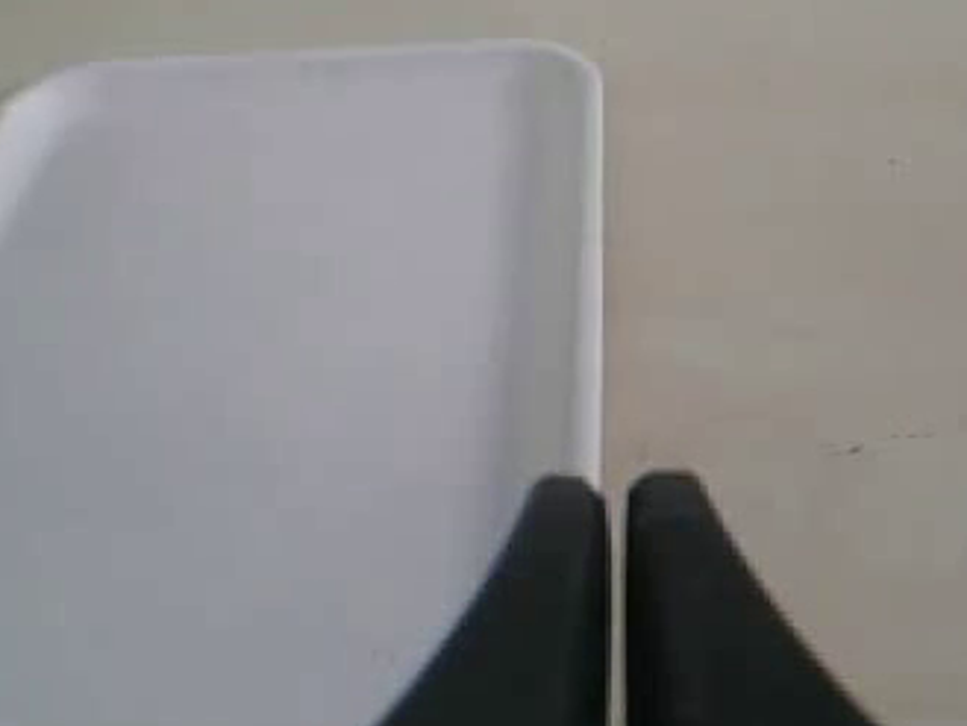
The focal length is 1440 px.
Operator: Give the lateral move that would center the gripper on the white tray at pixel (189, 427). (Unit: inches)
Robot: Left 4.4 inches
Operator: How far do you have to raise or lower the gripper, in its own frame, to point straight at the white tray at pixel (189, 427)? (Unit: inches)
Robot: Down 4.8 inches
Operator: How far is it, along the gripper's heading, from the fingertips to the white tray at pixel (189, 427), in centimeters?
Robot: 24.0 centimeters
